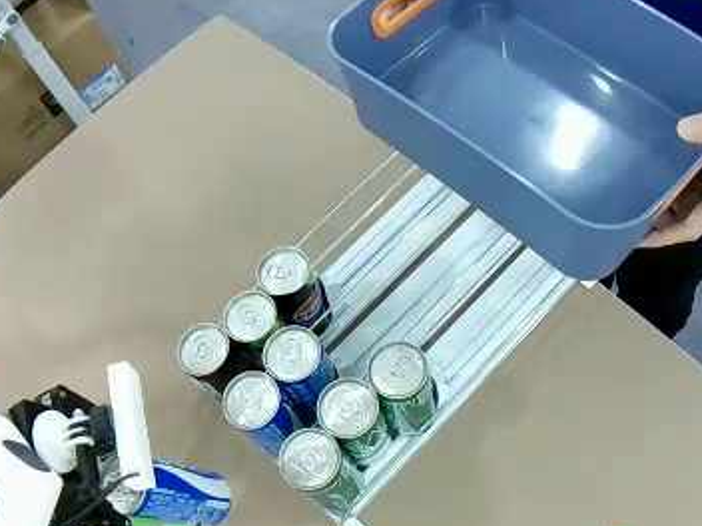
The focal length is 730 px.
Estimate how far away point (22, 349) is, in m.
0.824
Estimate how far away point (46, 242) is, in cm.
87.8
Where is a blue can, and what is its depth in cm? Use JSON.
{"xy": [258, 409], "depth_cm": 60.5}
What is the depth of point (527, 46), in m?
0.603
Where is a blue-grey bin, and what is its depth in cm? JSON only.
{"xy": [529, 84], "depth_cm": 59.6}
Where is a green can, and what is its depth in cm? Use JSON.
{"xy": [403, 383], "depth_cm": 60.0}
